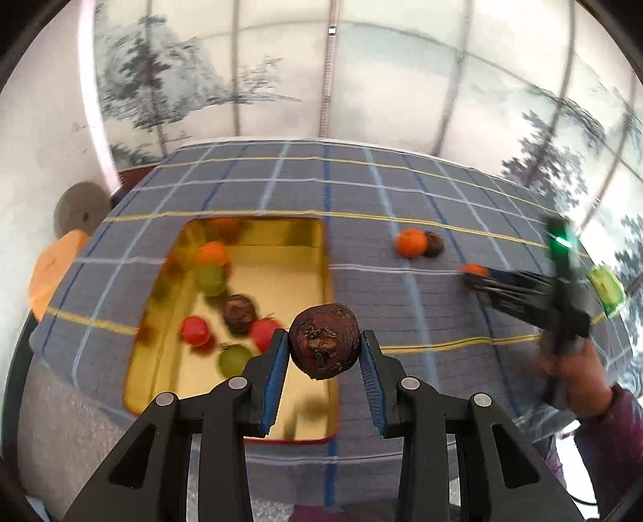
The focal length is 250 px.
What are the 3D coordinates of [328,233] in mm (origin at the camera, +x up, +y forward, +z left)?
(53, 345, -9)

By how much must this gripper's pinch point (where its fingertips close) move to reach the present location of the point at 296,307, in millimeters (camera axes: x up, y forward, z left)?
(-4, 131, 27)

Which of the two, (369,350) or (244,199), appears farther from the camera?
(244,199)

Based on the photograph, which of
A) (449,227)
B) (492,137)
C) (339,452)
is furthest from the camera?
(492,137)

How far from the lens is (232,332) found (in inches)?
9.27

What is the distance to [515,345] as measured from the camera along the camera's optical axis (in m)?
0.238

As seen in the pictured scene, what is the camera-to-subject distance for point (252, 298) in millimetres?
264

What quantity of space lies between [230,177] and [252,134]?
2.556 feet

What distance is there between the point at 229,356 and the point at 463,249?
1.177 ft

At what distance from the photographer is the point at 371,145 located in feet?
2.029

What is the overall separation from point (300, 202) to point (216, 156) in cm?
30.3

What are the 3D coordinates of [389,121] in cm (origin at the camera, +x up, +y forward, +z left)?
(60.1, 83.2, -26.7)

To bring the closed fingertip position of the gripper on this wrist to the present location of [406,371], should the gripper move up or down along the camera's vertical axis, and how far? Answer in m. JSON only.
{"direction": "down", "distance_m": 0.064}

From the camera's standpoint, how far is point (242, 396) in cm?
6.8

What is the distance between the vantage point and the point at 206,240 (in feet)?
0.975

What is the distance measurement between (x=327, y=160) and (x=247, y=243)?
0.312 metres

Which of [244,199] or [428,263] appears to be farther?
[244,199]

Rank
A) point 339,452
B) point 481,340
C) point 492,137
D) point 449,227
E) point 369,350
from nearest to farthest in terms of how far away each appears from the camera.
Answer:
point 369,350 < point 339,452 < point 481,340 < point 449,227 < point 492,137

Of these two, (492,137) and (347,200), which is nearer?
(347,200)

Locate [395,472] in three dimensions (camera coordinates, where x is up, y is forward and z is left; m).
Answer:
(-0.173, 0.154, -0.063)

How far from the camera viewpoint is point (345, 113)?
0.826 meters

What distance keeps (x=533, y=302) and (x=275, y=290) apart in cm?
26.5

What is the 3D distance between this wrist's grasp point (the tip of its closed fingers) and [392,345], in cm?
13.6

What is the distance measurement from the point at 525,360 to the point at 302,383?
0.281 m

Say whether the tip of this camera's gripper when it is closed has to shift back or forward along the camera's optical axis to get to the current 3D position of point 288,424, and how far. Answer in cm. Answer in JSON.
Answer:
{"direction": "forward", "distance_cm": 5.2}

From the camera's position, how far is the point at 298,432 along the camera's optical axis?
178 millimetres

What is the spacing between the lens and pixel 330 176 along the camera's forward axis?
1.512 ft
